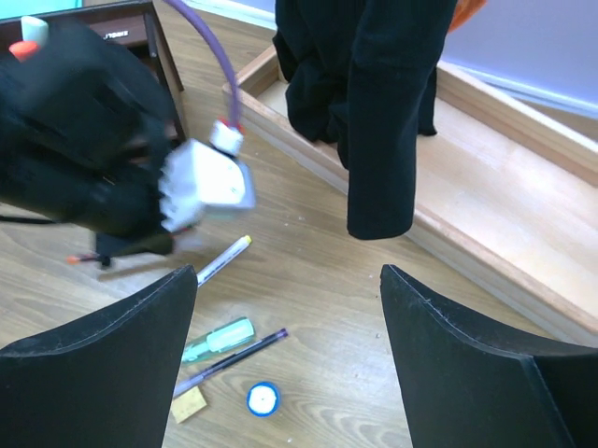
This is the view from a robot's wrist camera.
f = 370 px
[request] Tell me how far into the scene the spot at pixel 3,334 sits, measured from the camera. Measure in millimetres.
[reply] That's 396mm.
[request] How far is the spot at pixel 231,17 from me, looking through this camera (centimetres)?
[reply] Depth: 61.9cm.
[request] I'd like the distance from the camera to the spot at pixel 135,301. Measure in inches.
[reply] Depth: 4.2in.
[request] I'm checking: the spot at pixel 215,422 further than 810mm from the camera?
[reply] No.
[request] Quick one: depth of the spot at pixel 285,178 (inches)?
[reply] It's 19.2in away.
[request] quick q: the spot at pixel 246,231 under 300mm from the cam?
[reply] No.
